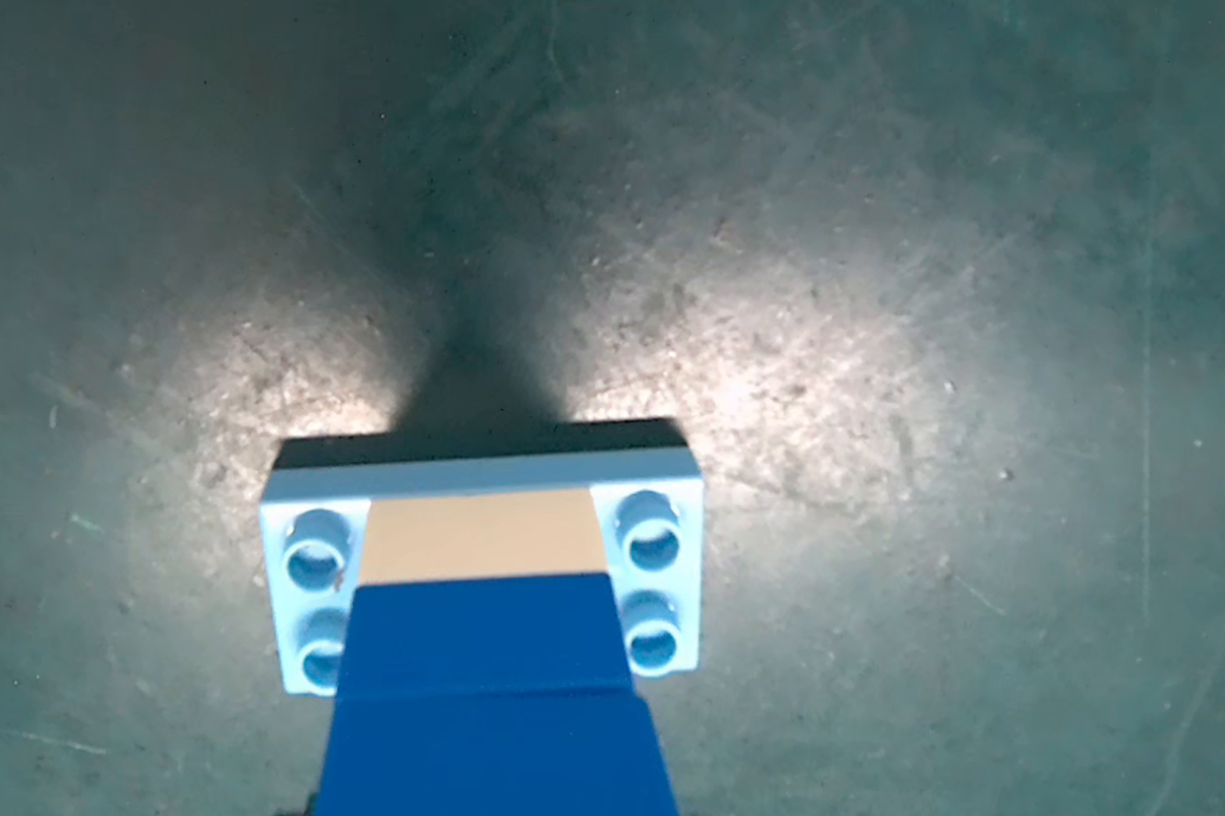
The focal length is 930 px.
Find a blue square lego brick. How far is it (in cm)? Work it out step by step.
Pixel: (520, 634)
Edge pixels: (346, 643), (623, 631)
Size in pixels = √((623 - 346)² + (643 - 631)²) = 277 px
Physical size ≈ 2.8 cm
Distance from the camera = focal length × physical size / size in pixels = 930 × 2.8 / 277 = 9.4 cm
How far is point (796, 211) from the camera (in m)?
0.121
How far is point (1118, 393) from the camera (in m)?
0.131
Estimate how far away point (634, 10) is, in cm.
11.1
